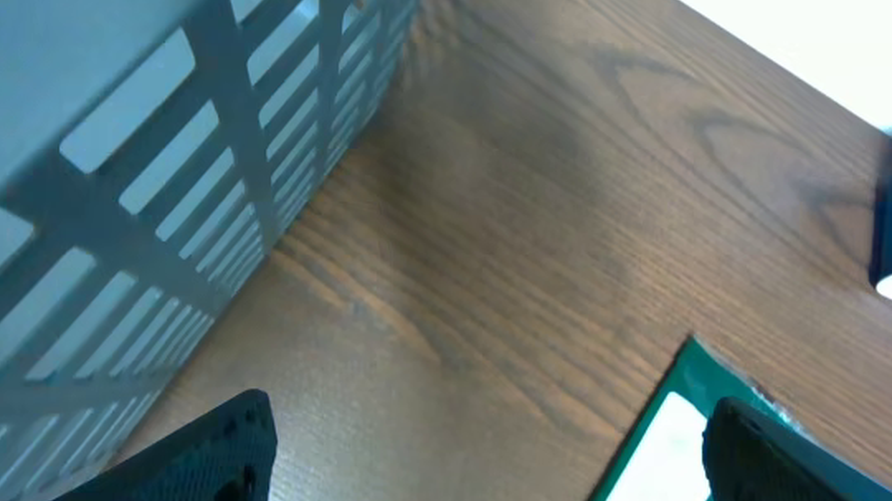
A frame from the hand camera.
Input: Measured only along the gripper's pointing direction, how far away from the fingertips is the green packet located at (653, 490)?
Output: 0.152 metres from the fingertips.
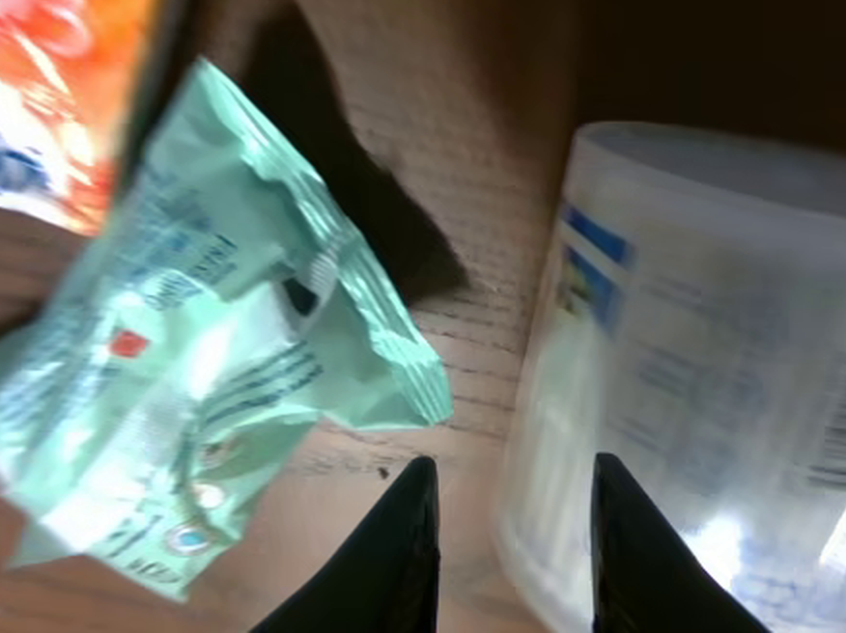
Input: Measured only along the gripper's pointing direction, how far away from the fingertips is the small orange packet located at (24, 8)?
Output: 0.035 metres from the fingertips.
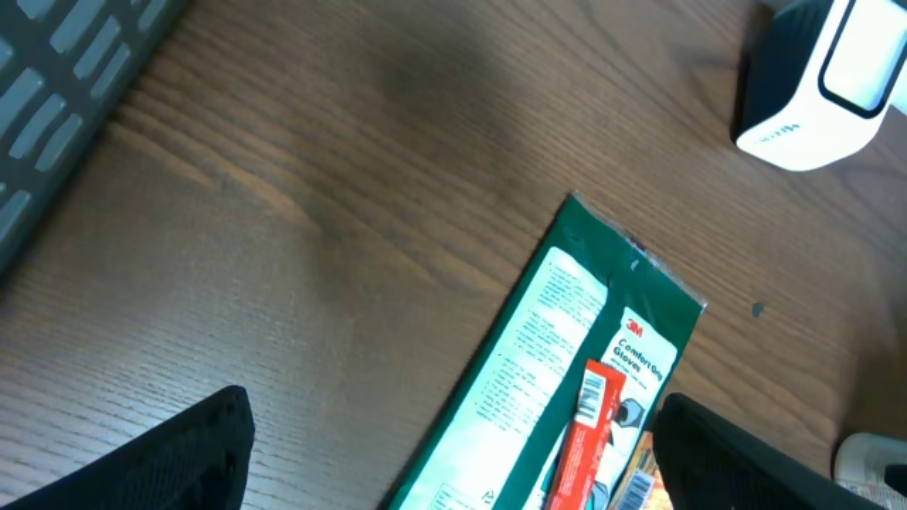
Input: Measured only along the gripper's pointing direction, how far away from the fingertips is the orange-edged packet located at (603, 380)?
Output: 0.165 metres from the fingertips.
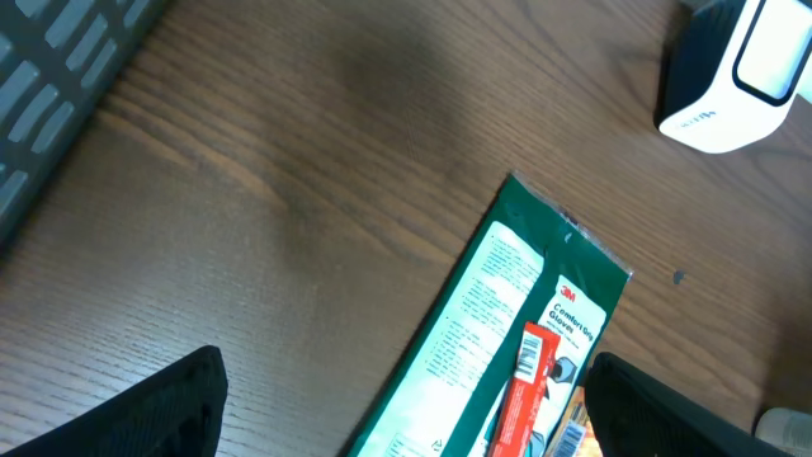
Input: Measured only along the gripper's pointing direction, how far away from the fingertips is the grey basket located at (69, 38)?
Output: 0.104 metres from the fingertips.
